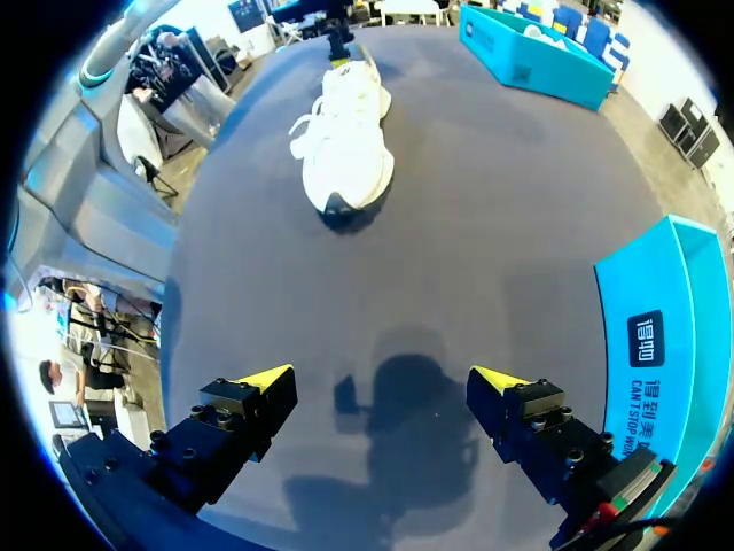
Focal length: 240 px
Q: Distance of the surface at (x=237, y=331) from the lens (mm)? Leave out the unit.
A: 249
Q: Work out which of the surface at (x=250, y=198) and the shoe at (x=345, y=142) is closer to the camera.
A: shoe at (x=345, y=142)
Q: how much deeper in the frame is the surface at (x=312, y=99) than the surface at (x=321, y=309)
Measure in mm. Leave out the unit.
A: 115
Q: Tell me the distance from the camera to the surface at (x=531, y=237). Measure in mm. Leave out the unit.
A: 241
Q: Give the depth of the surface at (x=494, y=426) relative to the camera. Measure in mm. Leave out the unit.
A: 82
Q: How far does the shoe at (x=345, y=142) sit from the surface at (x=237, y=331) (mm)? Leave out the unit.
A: 245
